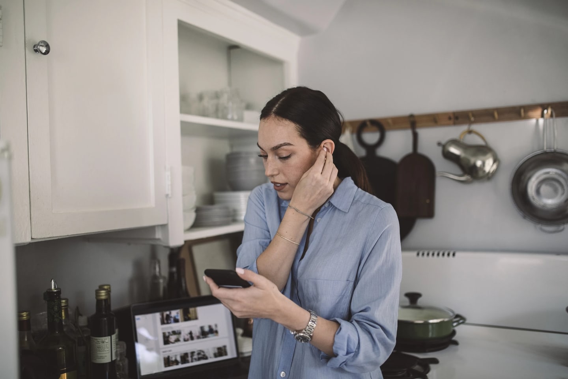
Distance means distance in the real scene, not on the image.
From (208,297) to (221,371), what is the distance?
0.25 meters

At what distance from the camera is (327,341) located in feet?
3.41

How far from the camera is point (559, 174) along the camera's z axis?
1.76m

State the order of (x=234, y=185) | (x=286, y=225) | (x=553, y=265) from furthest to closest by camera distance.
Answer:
1. (x=234, y=185)
2. (x=553, y=265)
3. (x=286, y=225)

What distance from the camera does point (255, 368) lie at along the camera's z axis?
128cm

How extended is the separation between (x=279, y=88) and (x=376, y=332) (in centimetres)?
146

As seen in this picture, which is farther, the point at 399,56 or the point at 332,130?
the point at 399,56

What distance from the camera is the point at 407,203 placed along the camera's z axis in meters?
2.06

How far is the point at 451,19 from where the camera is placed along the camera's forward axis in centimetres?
201

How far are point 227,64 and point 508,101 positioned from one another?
4.13 ft

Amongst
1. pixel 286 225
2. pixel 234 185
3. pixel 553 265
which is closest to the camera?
pixel 286 225

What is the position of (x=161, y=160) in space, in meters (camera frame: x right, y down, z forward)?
(-0.39, -0.09, 1.48)

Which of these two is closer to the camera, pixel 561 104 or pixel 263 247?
pixel 263 247

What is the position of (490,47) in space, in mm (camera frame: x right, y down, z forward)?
(869, -599, 1932)

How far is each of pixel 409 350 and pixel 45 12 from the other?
1581 millimetres

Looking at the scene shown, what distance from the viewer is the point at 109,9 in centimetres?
130

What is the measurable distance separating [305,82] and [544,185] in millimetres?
1208

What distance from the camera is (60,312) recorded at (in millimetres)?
1215

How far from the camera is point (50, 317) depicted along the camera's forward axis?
3.97ft

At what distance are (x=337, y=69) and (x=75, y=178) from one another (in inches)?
58.9

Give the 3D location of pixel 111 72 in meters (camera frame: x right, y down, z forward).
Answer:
(-0.49, -0.33, 1.30)

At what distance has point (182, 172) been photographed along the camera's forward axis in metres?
1.64
